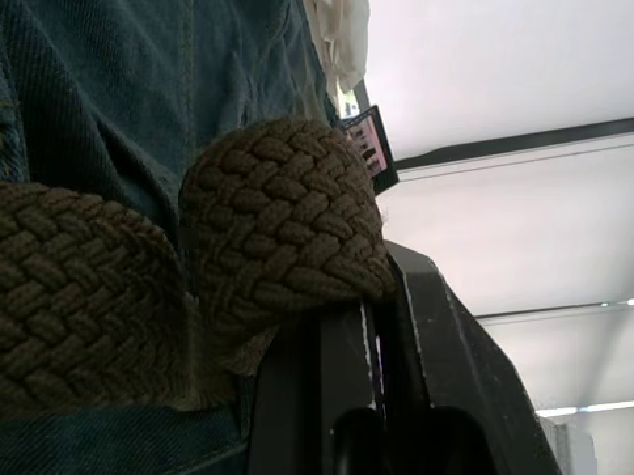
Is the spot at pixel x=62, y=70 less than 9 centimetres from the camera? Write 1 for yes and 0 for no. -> 0
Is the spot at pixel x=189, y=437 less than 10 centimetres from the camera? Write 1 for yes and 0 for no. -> 0
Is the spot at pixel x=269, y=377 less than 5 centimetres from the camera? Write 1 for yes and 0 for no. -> 0
